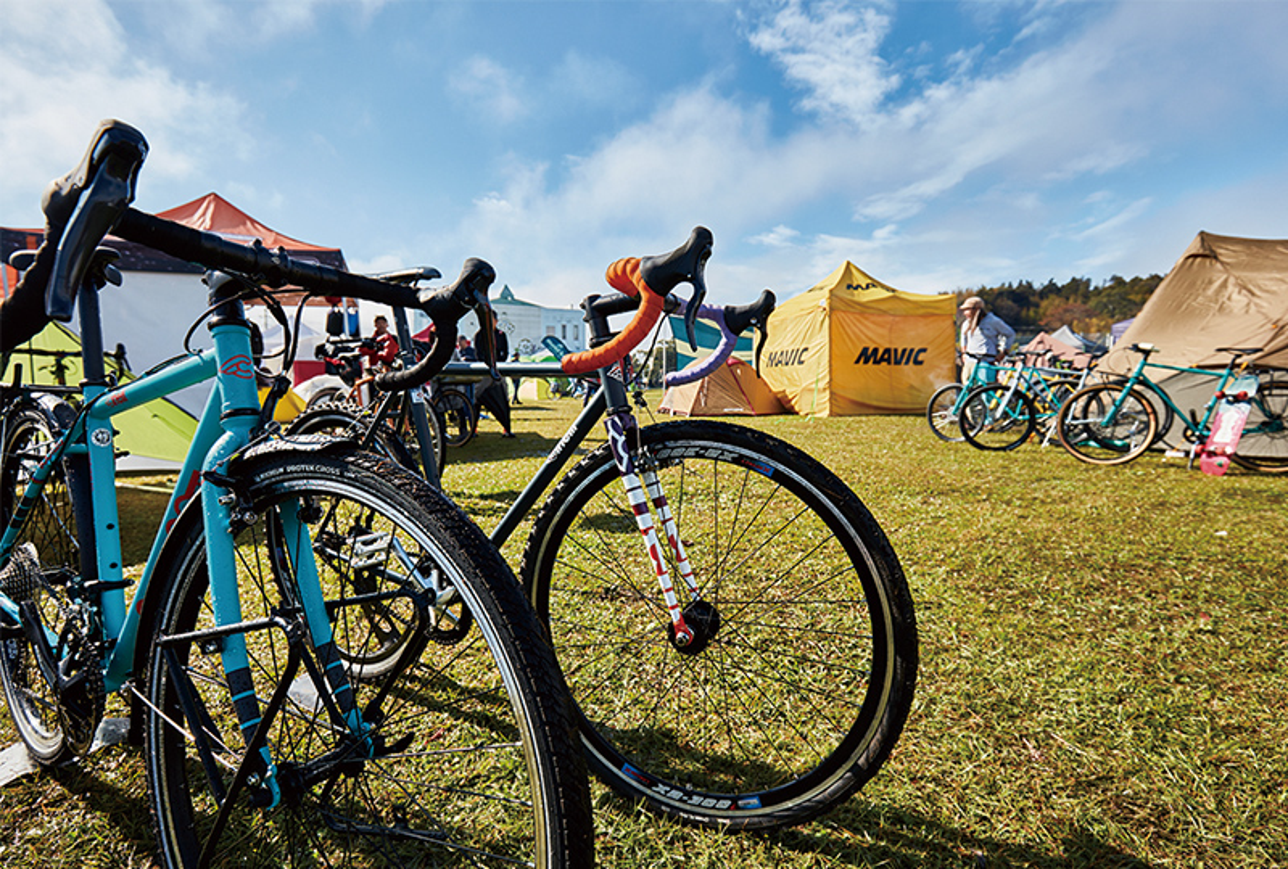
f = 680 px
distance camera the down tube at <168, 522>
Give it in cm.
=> 99.8 centimeters
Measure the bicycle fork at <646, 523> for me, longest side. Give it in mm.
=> 419 millimeters
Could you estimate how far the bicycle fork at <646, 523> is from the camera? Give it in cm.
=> 116.4 centimeters
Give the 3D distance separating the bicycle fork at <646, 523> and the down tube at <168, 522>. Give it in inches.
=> 28.6 inches
